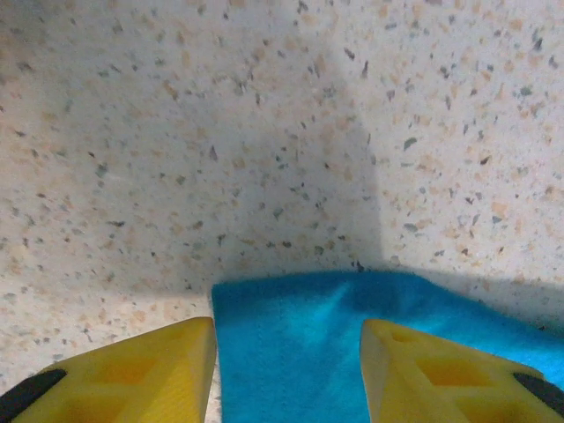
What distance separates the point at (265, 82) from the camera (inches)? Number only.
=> 3.9
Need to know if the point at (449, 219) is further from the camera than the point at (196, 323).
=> yes
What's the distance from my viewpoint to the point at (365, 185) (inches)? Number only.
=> 4.0
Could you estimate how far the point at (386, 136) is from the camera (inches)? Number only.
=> 4.0
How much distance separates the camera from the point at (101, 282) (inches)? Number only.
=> 4.2
